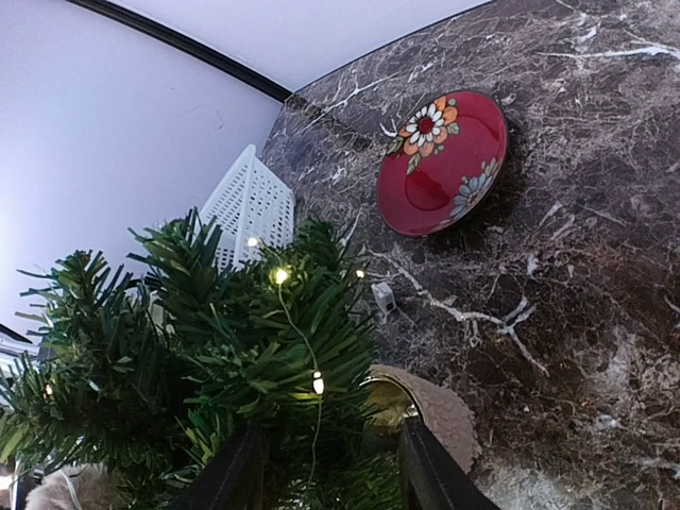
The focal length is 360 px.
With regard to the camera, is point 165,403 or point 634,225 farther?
point 634,225

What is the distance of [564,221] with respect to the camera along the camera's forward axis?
21.9 centimetres

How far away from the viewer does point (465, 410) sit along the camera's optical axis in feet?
0.749

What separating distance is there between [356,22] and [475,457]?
0.625 metres

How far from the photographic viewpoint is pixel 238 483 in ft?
0.229

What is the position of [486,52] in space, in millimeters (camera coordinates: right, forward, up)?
(171, 331, 222)

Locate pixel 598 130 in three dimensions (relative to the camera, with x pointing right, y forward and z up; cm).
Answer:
(20.0, 20.9, 9.3)

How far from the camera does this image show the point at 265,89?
86.0cm

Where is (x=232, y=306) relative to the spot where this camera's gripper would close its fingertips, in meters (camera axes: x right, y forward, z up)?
(-0.040, 0.049, 0.031)

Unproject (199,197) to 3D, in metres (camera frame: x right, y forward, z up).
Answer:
(-0.316, 0.835, 0.141)

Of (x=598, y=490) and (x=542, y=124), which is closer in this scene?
(x=598, y=490)

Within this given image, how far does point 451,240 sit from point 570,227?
0.107 meters

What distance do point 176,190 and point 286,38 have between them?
0.426 meters

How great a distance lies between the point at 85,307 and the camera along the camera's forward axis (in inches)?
4.78

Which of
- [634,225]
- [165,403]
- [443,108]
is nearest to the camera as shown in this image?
[165,403]

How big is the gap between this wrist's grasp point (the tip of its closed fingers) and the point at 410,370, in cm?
21.3

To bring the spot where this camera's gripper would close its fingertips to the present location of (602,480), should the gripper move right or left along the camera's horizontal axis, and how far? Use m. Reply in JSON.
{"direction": "right", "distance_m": 0.155}

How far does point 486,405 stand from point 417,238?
0.152 metres

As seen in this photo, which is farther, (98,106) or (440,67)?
(98,106)

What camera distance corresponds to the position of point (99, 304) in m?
0.125

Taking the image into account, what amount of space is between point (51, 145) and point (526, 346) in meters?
0.920

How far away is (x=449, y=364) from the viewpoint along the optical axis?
261 mm

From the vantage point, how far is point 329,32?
583 millimetres

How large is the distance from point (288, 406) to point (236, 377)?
22 mm

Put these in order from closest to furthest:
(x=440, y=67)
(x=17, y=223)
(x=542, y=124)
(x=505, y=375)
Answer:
1. (x=505, y=375)
2. (x=542, y=124)
3. (x=440, y=67)
4. (x=17, y=223)

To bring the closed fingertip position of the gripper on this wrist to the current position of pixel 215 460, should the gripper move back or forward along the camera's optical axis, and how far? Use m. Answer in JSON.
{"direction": "back", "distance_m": 0.023}

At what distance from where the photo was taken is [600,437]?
5.98 inches
